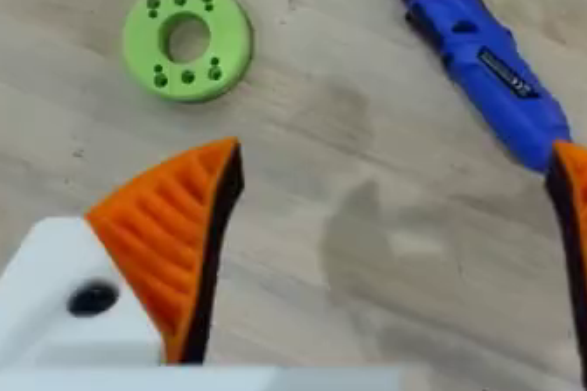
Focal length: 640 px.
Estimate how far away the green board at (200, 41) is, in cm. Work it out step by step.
Real size ≈ 9.2 cm
Edges: (124, 41), (252, 41)
Size in pixels = 252 − 124 = 128 px
Distance from the camera = focal length × real size / size in pixels = 640 × 9.2 / 128 = 46.0 cm
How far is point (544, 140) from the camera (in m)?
0.434
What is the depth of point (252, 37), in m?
0.483
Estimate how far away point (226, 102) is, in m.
0.477
